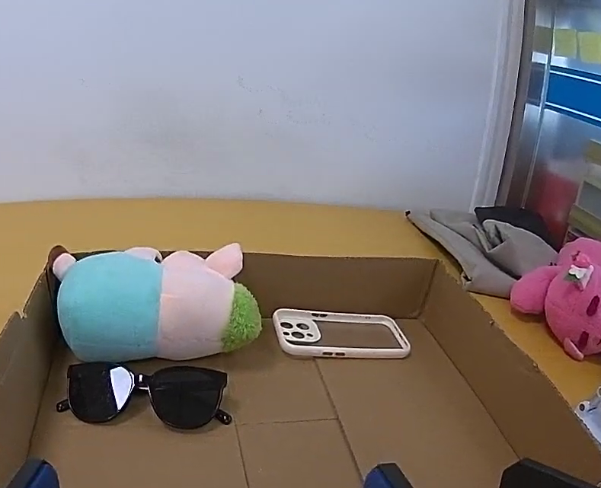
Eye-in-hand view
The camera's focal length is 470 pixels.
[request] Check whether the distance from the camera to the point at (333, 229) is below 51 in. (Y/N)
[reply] Y.
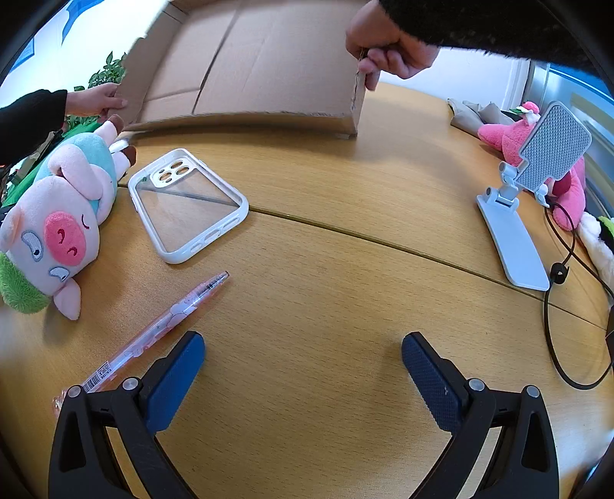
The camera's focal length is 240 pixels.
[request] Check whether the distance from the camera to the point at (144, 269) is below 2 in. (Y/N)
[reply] N.
